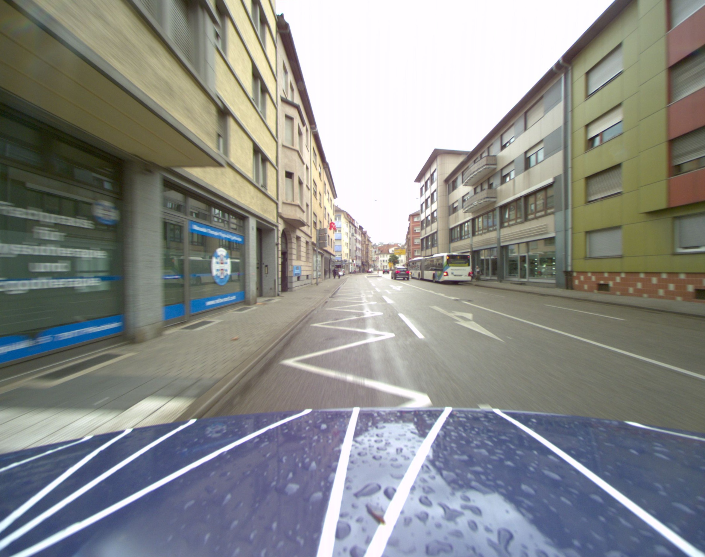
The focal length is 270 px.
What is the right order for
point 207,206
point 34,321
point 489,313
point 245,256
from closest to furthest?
point 34,321 < point 207,206 < point 489,313 < point 245,256

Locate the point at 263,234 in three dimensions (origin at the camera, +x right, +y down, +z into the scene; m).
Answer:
(-4.48, -2.21, 13.61)

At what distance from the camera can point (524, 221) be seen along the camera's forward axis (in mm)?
20611

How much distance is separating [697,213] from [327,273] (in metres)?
30.9

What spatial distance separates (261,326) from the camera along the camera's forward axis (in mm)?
7499

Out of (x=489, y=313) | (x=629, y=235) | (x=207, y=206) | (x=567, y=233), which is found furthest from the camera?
(x=567, y=233)

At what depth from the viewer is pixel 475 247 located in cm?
2926

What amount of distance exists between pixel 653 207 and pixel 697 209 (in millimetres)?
1329

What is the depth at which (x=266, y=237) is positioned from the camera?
13.6 m

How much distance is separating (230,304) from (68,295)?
5.26 m

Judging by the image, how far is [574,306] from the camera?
1141 cm

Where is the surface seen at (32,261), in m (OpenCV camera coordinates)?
(-4.25, -0.22, 3.67)

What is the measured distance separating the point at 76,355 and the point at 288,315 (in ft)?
17.8

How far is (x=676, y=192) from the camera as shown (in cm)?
1040

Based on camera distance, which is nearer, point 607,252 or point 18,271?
point 18,271

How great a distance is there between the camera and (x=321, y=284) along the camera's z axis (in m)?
25.6

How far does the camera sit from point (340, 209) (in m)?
63.1

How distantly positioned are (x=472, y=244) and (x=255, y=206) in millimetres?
25779

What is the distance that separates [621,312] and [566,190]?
32.0ft

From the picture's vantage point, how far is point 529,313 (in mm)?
9180

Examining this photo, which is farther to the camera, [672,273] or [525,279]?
[525,279]

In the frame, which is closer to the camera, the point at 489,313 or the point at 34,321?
the point at 34,321

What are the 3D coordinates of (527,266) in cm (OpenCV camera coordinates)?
(1348, -93, 2078)
